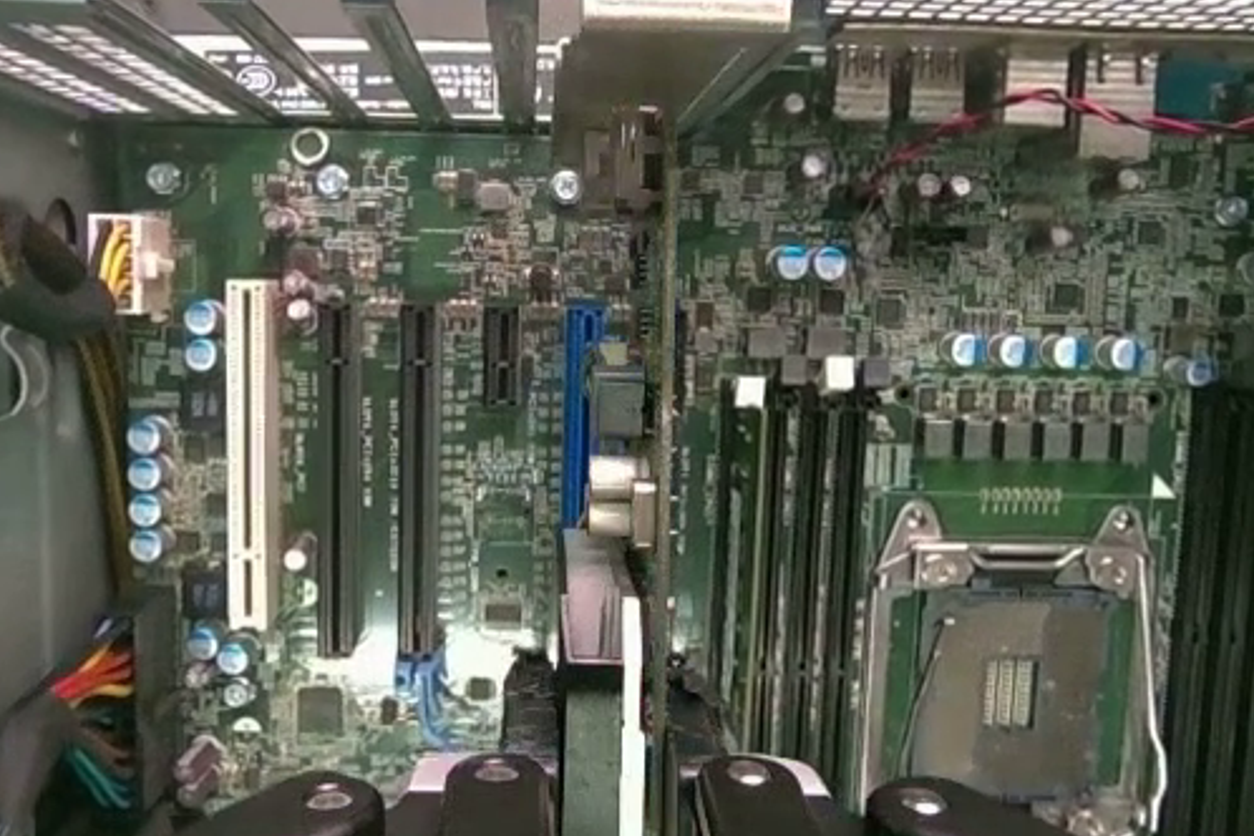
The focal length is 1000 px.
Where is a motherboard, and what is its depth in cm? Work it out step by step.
Pixel: (948, 363)
Edge pixels: (135, 414), (1191, 467)
Size in pixels = sqrt((1191 - 135)^2 + (467 - 414)^2) = 1057 px
True size: about 27.4 cm
Distance from the camera = focal length * true size / size in pixels = 1000 * 27.4 / 1057 = 25.9 cm
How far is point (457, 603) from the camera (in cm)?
25.6
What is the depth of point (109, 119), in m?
0.236
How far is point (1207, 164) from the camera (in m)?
0.251
